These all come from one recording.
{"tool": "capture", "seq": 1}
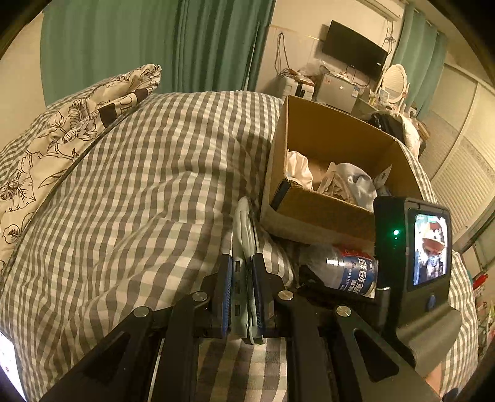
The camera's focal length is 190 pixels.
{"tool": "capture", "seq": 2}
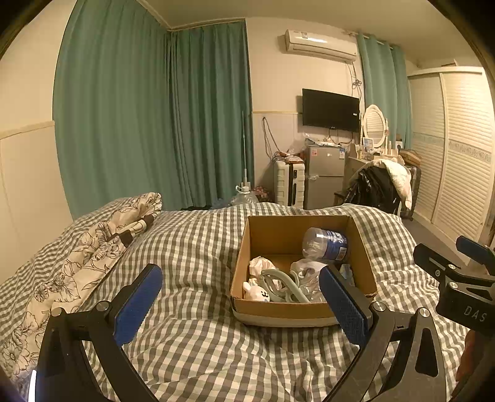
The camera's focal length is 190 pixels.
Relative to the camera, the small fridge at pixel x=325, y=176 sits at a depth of 68.6 inches.
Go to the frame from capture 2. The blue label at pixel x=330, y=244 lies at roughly 12.9 inches from the camera.
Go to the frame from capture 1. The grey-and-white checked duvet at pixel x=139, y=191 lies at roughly 8.9 inches from the camera.
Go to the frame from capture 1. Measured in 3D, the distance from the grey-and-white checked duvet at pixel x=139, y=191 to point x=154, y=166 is 1.6 inches.
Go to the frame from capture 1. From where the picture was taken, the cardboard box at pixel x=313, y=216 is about 6.7 inches away.
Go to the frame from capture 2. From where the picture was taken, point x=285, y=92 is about 70.4 inches away.
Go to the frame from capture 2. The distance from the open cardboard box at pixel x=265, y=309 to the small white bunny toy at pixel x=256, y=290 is 2.5 inches.
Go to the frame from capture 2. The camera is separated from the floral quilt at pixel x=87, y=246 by 14.7 inches.
